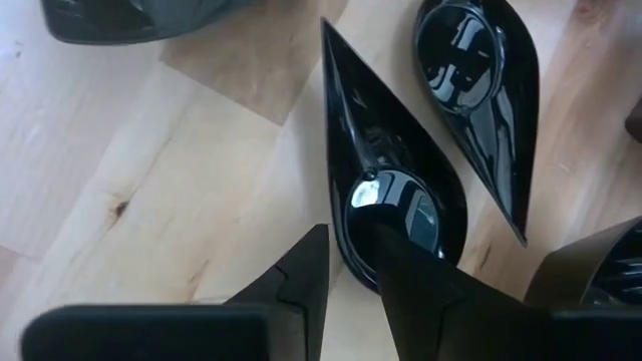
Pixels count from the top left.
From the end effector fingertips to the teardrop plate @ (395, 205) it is 1.8 cm.
